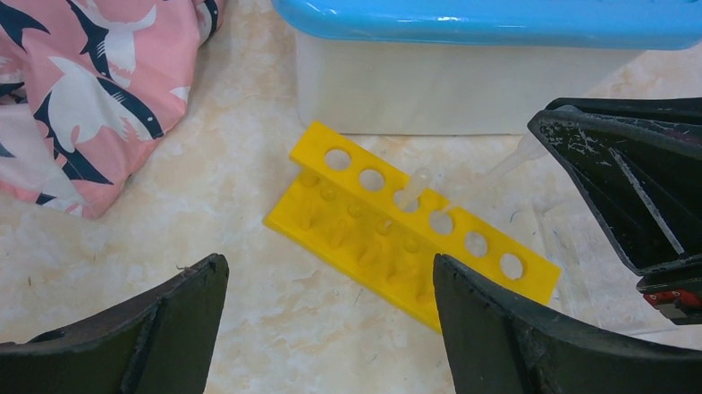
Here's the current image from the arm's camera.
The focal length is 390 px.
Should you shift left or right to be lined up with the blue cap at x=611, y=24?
Right

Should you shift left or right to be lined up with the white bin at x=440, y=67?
Right

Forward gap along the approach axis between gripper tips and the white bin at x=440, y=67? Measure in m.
0.202 meters

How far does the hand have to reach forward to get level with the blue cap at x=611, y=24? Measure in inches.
7.2 inches

